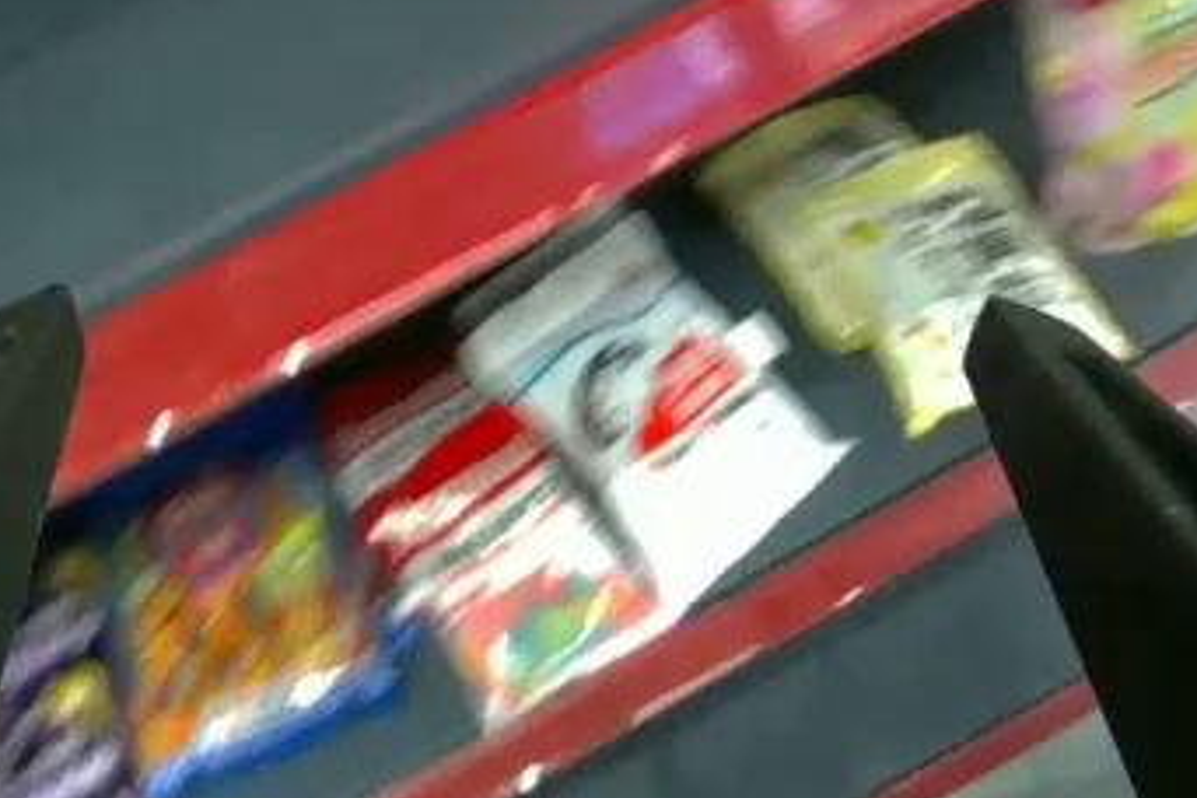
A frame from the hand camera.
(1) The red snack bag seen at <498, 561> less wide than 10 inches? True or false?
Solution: true
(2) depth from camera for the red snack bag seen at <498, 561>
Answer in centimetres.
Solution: 69.1 centimetres
